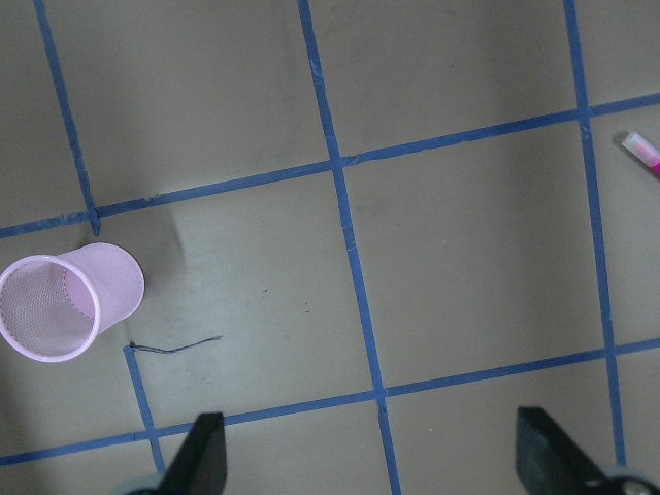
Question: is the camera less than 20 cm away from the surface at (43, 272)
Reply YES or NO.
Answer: NO

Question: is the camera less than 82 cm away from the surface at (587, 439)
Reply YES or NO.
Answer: YES

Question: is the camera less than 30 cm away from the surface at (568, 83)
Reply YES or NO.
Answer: NO

